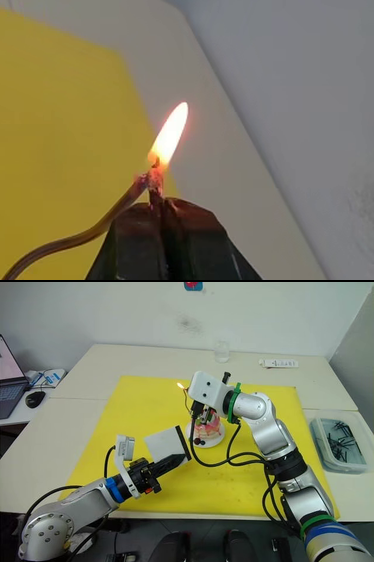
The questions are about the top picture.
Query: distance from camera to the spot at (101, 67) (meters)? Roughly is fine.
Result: It's about 0.47 meters away.
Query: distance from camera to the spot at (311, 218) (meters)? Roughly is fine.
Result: It's about 0.64 meters away.
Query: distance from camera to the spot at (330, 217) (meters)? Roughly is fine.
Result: It's about 0.62 meters away.
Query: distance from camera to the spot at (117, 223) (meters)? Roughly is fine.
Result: It's about 0.08 meters away.
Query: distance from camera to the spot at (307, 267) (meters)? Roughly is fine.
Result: It's about 0.58 meters away.
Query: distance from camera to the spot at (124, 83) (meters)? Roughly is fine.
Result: It's about 0.48 meters away.
